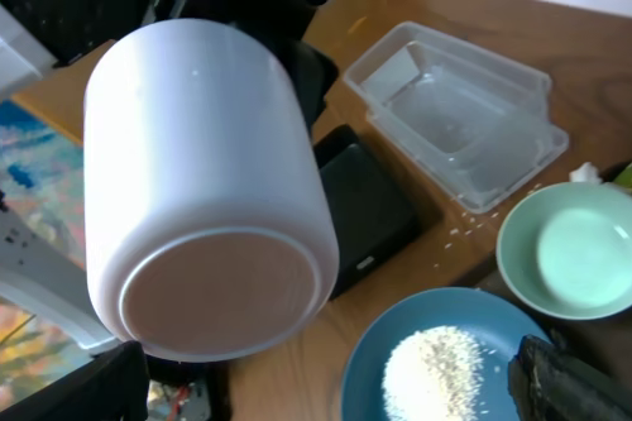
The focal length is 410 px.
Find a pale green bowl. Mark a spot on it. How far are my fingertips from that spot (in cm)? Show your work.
Where the fingertips would meet: at (321, 376), depth ≈ 9.5 cm
Pale green bowl: at (580, 240), depth ≈ 38.1 cm
Forward = object depth − fingertip depth = 38.1 − 9.5 = 28.6 cm
Right of the fingertips ≈ 24.2 cm
Down from the fingertips ≈ -2.1 cm
Straight-line distance = √(forward² + right² + down²) = √(28.6² + 24.2² + (-2.1)²) = 37.5 cm
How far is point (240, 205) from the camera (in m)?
0.093
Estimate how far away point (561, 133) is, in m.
0.473
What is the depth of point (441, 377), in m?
0.402
